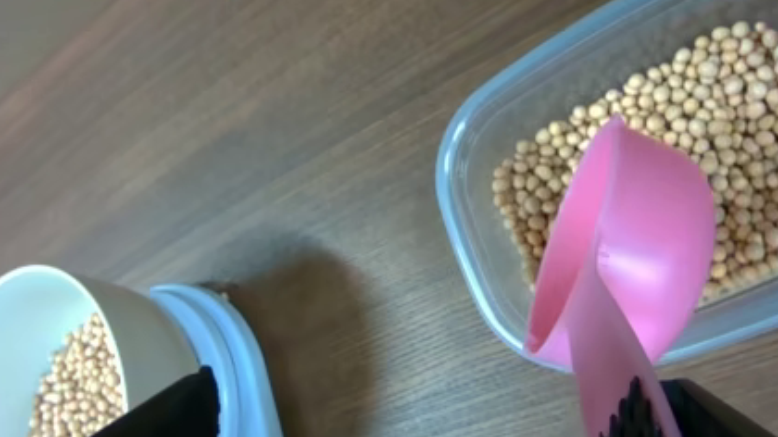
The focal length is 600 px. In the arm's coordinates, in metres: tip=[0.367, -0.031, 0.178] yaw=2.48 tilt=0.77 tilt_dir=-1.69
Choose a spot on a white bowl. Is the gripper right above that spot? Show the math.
White bowl: pixel (41, 300)
Spot straight below the gripper: (634, 349)
Error right in the picture ~ -0.308 m
Error up in the picture ~ 0.019 m
Picture right, in the arm's axes = (cos(yaw), sin(yaw)) = (cos(2.48), sin(2.48)) = (-0.789, 0.614)
Picture up, in the arm's axes = (-sin(yaw), cos(yaw)) = (-0.614, -0.789)
Move = error right * picture right + error up * picture up = -0.308 * (-0.789, 0.614) + 0.019 * (-0.614, -0.789) = (0.231, -0.204) m
New position = tip + move = (0.367, -0.031) + (0.231, -0.204) = (0.598, -0.235) m
Distance to move = sqrt(0.231**2 + (-0.204)**2) = 0.308 m
Lined up (within 0.02 m)? 0.308 >= 0.02, so no
